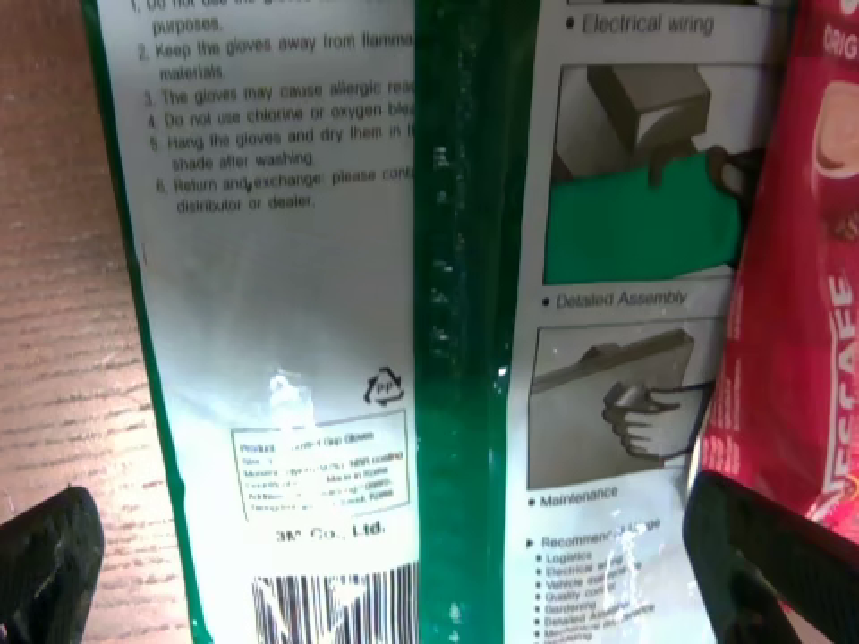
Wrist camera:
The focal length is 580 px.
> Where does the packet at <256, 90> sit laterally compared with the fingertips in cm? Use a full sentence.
The sideways correction needed to align the end effector with the packet at <256, 90> is 2.0 centimeters to the left.
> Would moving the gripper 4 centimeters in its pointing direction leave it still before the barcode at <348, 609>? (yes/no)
No.
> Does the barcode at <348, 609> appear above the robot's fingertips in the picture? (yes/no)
No.
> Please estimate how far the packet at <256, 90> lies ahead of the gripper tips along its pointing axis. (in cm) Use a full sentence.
The axial distance from the jaws to the packet at <256, 90> is 2.7 centimeters.
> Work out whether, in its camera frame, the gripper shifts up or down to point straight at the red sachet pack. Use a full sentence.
Seen from the hand camera, aiming at the red sachet pack calls for a shift up.
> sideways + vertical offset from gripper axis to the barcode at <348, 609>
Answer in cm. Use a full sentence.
To line the gripper up with the barcode at <348, 609> in its own frame, it should move 0.7 centimeters to the left and 4.2 centimeters down.
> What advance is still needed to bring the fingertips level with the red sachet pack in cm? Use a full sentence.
Looking down the gripper's axis, the fingertips are behind the red sachet pack by 1.7 centimeters.
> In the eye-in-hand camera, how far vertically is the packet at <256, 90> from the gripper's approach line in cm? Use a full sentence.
The TCP, moving up or down in the tool frame to center on the packet at <256, 90>, needs to go 6.6 centimeters up.
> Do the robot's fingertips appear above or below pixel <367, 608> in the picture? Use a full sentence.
The robot's fingertips appear above pixel <367, 608> in the picture.
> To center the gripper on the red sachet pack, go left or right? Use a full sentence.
To center on the red sachet pack, the arm must translate right.
